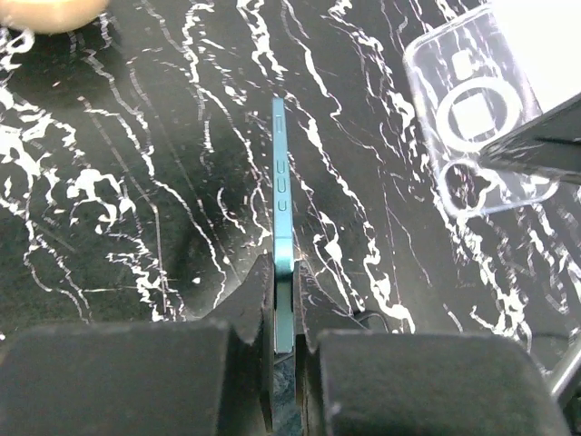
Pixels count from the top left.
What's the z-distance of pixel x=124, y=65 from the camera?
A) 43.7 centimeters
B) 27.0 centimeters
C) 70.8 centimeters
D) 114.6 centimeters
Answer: B
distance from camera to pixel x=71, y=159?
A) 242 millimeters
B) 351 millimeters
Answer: A
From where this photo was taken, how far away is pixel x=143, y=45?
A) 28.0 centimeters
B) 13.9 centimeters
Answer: A
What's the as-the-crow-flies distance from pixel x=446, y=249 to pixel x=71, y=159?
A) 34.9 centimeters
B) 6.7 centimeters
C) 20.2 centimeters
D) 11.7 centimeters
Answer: A
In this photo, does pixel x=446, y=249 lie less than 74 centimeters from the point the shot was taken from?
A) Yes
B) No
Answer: A
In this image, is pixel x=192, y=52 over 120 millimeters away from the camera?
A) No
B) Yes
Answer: B
